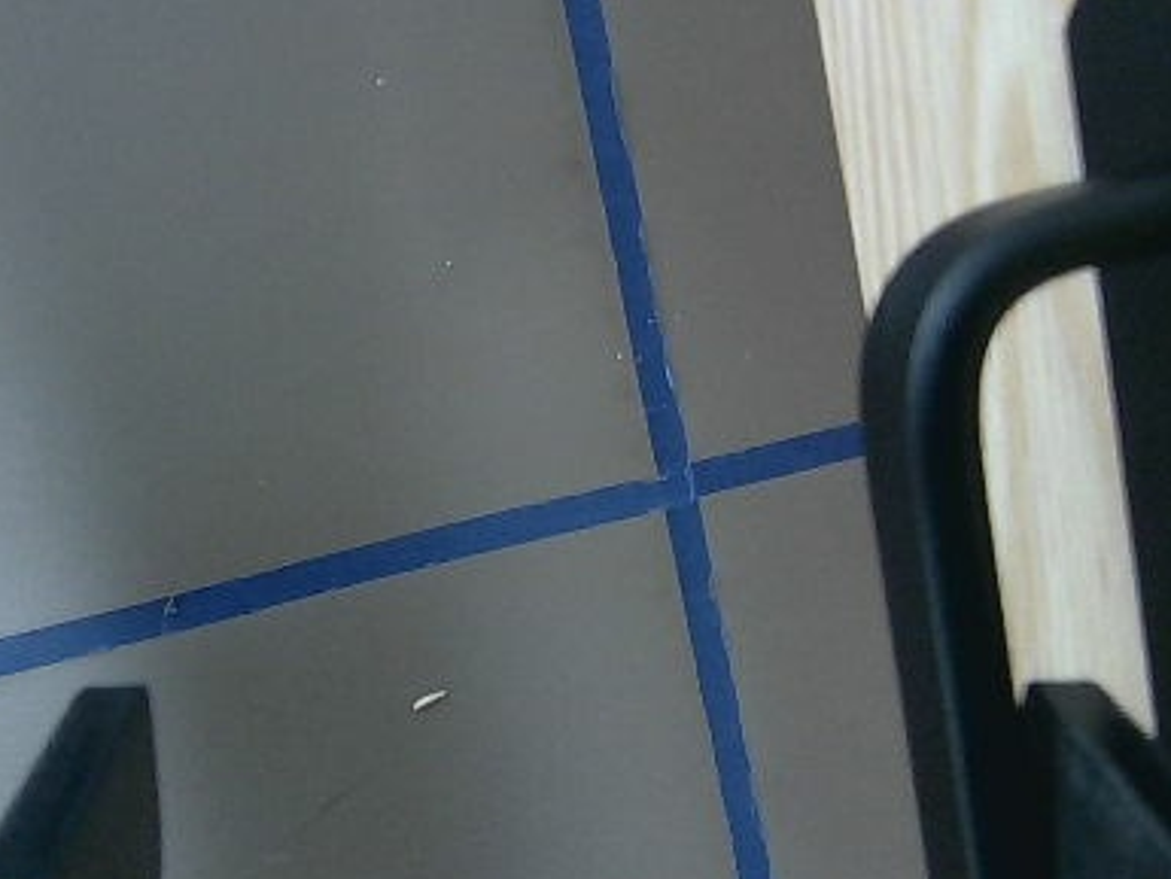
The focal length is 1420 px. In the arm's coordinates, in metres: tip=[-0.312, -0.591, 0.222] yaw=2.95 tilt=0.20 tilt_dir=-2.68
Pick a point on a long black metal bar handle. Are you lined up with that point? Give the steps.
Long black metal bar handle: pixel (950, 293)
Where the gripper would land: (409, 455)
Error right in the picture ≈ 0.031 m
Error up in the picture ≈ 0.048 m
Picture right, in the arm's axes = (cos(yaw), sin(yaw)) = (cos(2.95), sin(2.95)) = (-0.982, 0.190)
Picture up, in the arm's axes = (-sin(yaw), cos(yaw)) = (-0.190, -0.982)
Move = error right * picture right + error up * picture up = 0.031 * (-0.982, 0.190) + 0.048 * (-0.190, -0.982) = (-0.040, -0.041) m
Goal = tip + move = (-0.312, -0.591) + (-0.040, -0.041) = (-0.352, -0.632) m
Distance to move = sqrt((-0.040)^2 + (-0.041)^2) = 0.057 m
Lined up (within 0.02 m)? 0.057 >= 0.02, so no
